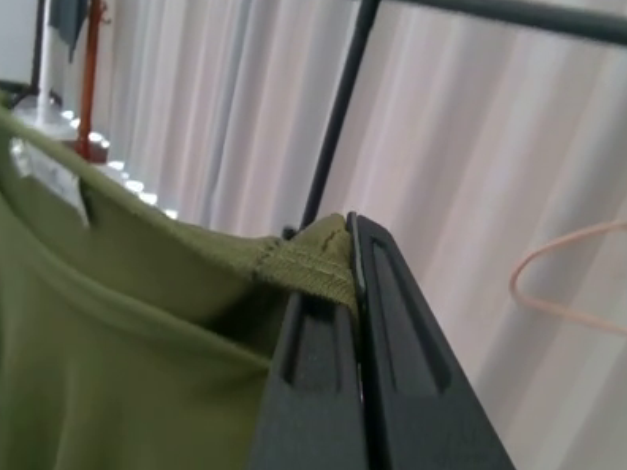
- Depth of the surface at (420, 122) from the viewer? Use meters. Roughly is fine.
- Close to 1.41m.
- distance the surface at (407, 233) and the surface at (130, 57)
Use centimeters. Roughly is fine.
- My estimate is 207cm.
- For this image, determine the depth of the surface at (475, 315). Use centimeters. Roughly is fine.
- The camera is 131cm from the surface at (475, 315).
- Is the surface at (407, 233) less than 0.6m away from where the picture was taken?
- no
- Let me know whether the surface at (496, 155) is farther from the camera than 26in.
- yes
